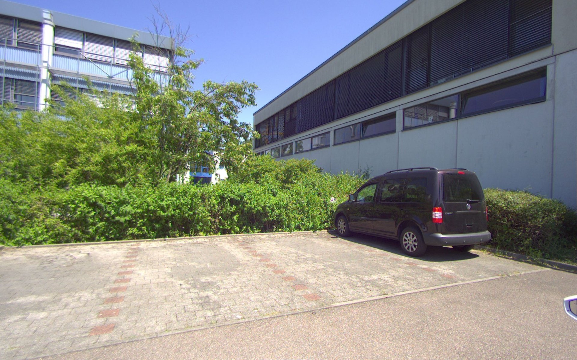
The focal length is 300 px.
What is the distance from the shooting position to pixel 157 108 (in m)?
8.05

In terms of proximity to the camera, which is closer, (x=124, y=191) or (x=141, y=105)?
(x=124, y=191)

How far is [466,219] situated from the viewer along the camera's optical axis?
6096 millimetres

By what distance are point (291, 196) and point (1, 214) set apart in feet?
23.1

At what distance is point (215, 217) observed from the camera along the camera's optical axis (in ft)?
28.1

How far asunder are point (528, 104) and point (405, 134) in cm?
470

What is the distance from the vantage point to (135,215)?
7.53 meters

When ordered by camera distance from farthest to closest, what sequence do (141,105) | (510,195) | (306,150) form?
(306,150), (141,105), (510,195)

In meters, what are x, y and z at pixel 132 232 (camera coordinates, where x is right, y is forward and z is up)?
(-4.05, 7.59, -1.25)

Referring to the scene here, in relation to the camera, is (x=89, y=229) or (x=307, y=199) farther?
(x=307, y=199)

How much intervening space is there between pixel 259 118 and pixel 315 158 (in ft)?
44.6

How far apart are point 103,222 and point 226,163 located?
4715 mm

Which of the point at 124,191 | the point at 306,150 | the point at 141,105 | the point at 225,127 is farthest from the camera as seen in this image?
the point at 306,150

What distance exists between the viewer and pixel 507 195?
686cm

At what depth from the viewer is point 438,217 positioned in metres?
5.94

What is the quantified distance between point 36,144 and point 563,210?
42.2ft

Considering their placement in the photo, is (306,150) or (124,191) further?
(306,150)

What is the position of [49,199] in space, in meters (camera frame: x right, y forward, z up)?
(-5.67, 6.94, -0.38)

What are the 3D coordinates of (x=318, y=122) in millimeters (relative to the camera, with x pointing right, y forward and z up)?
(1932, 20579, 3984)

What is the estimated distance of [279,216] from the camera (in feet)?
29.6

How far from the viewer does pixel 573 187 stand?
7.62 m

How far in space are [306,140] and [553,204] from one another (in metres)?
18.5

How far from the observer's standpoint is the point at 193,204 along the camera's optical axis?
7.96 metres
